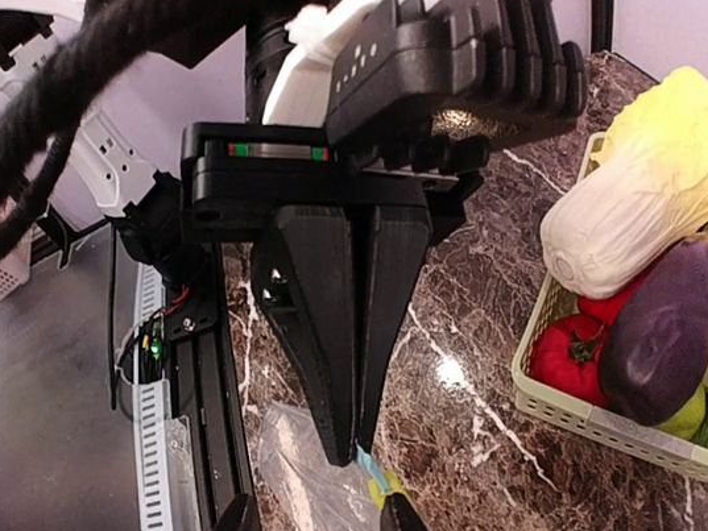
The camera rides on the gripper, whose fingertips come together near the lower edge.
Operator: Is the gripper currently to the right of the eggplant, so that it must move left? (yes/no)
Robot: No.
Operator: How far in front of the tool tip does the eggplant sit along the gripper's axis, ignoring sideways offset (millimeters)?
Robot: 111 mm.
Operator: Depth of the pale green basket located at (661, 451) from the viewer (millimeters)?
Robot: 220 mm.
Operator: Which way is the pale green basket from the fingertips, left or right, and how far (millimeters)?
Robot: 221 mm to the right.
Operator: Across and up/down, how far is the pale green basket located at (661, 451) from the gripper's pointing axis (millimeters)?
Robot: 221 mm to the right, 105 mm down.
